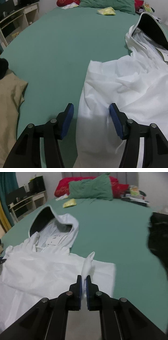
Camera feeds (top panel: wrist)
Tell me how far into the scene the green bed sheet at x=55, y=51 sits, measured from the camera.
Approximately 19.4 centimeters.

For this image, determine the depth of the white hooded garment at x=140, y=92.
Maybe 11.8 centimeters.

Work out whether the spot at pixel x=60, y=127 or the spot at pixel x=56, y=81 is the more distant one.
Probably the spot at pixel x=56, y=81.

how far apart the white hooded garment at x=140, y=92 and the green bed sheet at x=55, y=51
Approximately 21.0 centimeters.

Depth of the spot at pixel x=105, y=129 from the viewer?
It's about 10.0 centimeters away.

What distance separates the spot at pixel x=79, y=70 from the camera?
The spot at pixel x=79, y=70 sits about 15.7 centimeters away.

